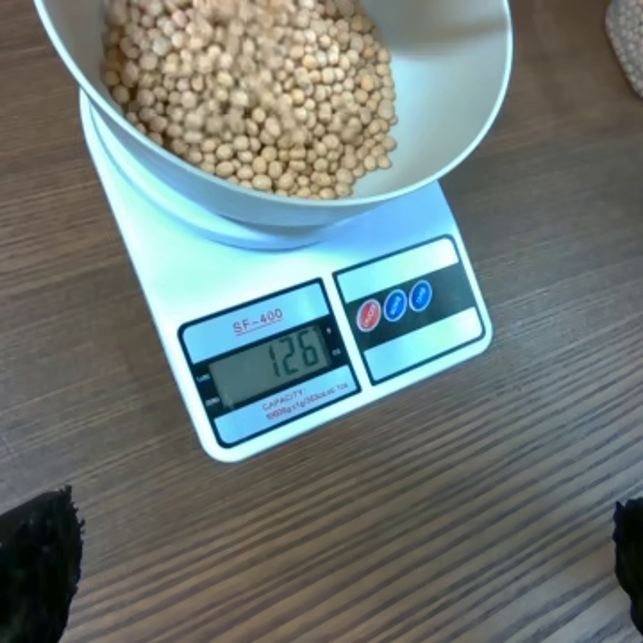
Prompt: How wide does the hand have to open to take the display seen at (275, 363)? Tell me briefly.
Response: Maybe 19 mm.

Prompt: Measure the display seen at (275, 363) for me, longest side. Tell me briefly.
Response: 51 mm, roughly.

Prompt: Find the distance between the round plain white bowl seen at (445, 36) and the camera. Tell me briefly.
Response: Roughly 251 mm.

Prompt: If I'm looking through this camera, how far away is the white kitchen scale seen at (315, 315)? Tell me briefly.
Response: Around 262 mm.

